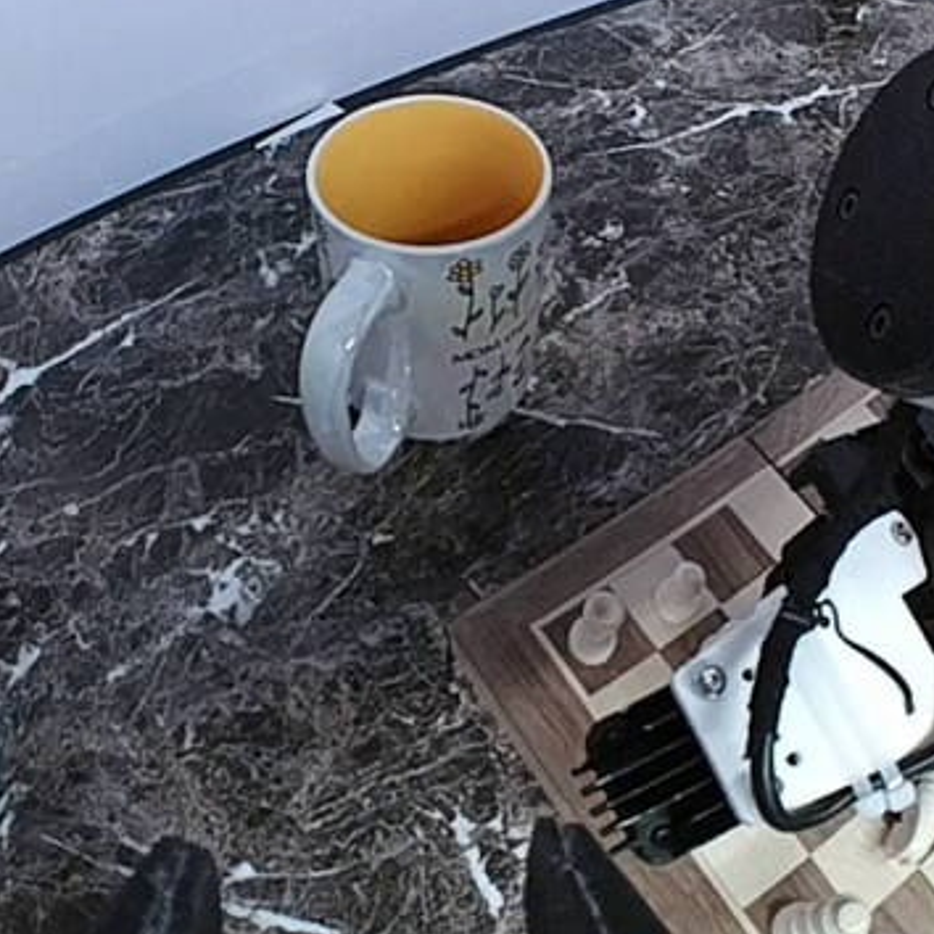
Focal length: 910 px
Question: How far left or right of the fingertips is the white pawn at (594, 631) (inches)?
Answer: 3.1 in to the right.

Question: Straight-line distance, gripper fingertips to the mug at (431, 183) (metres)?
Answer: 0.300 m.

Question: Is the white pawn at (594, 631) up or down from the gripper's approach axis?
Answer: Down.

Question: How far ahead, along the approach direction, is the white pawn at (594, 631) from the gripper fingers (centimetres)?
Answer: 17.1 cm.

